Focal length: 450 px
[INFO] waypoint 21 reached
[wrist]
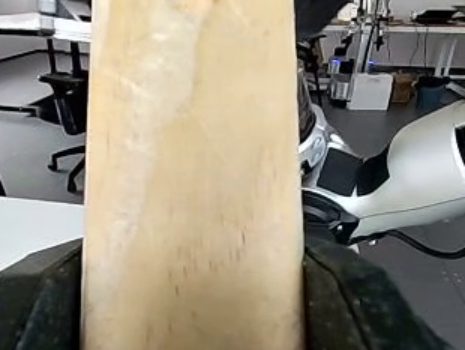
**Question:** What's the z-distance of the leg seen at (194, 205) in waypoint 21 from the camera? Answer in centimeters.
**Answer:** Roughly 7.4cm.

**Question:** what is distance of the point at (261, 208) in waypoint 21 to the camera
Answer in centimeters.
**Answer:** The camera is 7.5cm from the point at (261, 208) in waypoint 21.

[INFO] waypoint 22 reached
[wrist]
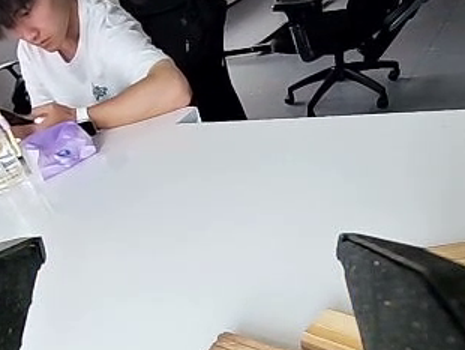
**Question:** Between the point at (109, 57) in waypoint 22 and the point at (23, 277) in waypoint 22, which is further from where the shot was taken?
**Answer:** I think the point at (109, 57) in waypoint 22.

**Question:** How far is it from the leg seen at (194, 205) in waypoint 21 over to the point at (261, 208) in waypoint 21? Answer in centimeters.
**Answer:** Best guess: 1.1cm.

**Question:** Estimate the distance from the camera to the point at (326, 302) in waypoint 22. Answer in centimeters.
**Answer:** It's roughly 38.1cm from the lens.

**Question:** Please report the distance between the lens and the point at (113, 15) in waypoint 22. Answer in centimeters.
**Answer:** The depth is 101.7cm.

